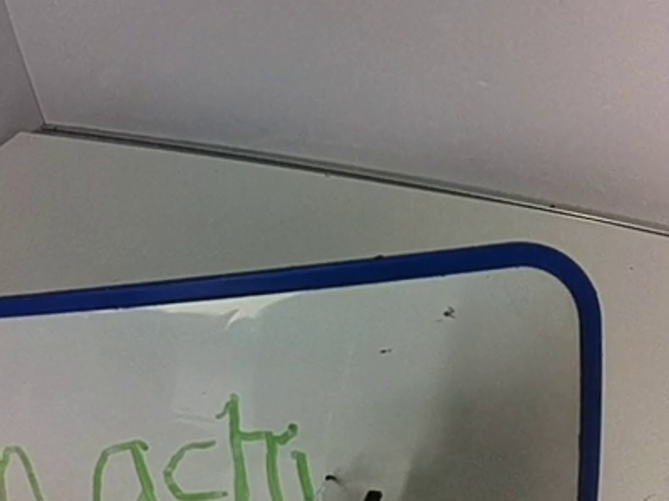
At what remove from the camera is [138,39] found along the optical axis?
1.927ft

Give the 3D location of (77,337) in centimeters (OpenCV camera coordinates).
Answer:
(-6.6, 2.3, 13.7)

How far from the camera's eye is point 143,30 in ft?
1.893

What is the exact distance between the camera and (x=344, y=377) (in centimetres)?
13.4

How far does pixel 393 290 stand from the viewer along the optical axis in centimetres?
13.2

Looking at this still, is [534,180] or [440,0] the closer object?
[440,0]

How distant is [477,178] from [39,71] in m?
0.589

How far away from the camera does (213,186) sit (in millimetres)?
548

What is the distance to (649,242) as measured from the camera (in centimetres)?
42.3

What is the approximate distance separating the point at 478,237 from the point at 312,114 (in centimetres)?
21.1

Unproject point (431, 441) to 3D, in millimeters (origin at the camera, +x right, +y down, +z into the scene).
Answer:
(24, 47, 135)

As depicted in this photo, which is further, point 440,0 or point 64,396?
point 440,0

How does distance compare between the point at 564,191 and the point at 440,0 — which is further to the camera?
the point at 564,191

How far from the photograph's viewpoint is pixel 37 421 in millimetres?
141

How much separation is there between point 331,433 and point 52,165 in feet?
2.007

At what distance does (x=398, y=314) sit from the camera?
13.2 cm

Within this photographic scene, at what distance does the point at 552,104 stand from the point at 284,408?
0.396 metres
